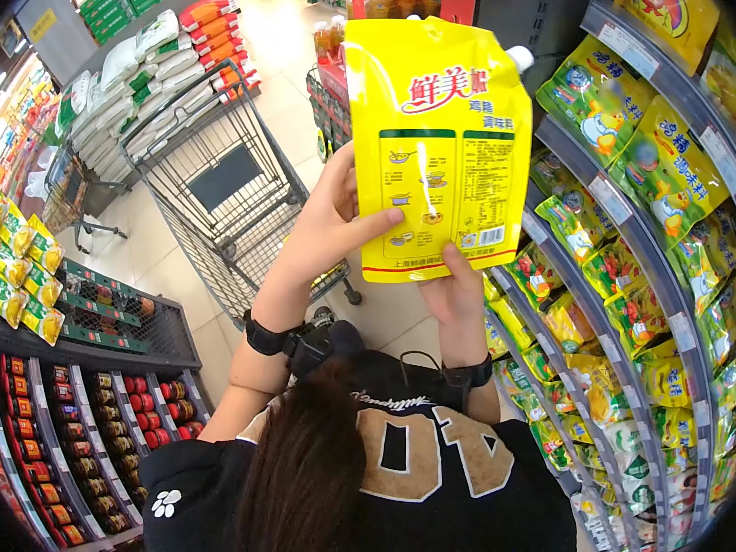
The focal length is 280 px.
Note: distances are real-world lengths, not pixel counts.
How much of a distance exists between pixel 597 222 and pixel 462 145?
399mm

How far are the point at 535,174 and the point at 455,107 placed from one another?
417 mm

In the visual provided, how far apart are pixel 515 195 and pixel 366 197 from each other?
0.475 ft

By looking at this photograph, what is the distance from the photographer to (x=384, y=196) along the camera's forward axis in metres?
0.221

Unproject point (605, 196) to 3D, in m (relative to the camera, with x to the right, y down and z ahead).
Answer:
(0.338, -0.106, 0.283)

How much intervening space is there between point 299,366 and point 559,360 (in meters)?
0.699

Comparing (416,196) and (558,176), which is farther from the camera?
(558,176)

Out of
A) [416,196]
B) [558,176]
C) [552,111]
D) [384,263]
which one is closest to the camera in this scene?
[416,196]

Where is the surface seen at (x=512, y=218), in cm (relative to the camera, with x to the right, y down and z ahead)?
(14.4, -5.5, 25.2)

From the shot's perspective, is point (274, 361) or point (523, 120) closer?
point (523, 120)

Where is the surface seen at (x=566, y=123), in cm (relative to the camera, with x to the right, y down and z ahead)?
(28.0, -20.7, 28.0)

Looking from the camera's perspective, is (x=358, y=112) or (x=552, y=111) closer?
(x=358, y=112)

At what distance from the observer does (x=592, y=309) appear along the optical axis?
422 mm

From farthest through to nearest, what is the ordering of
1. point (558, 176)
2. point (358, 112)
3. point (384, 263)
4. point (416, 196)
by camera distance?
point (558, 176) > point (384, 263) > point (416, 196) > point (358, 112)

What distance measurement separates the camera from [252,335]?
27.3 cm

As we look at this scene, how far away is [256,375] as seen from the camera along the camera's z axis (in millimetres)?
293

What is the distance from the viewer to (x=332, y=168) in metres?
0.209

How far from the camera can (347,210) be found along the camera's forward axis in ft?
0.819

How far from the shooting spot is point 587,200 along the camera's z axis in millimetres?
391

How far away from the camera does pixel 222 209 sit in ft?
3.343

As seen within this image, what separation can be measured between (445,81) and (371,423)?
12.22 inches

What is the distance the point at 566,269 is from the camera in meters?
0.456

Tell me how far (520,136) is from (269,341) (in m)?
0.314
